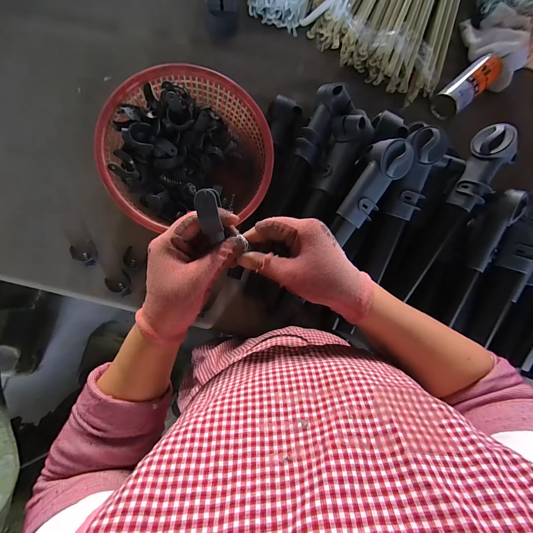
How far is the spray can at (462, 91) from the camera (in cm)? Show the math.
Edge pixels: (433, 115), (500, 58)
Actual size ≈ 20.9 cm
Apparent size = √((500 - 433)² + (115 - 58)²) = 88 px
Focal length ≈ 270 px
Distance = focal length × actual size / apparent size = 270 × 20.9 / 88 = 64.1 cm
